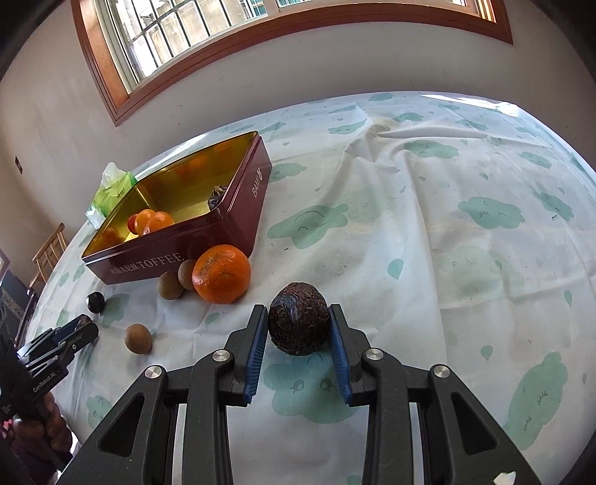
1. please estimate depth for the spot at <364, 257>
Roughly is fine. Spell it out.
six inches
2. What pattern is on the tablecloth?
Green clouds and drops
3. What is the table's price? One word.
Unknown
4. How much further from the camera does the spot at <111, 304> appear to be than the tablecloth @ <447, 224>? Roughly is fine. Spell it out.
two inches
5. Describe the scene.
A black gripper holds a dark, wrinkled round object over a table with a pale patterned cloth. Nearby are an orange fruit, some small brown round objects and an open dark red tin with a gold interior holding more items. A second gripper is at the left, and a wood-framed window with bars is in the wall behind.
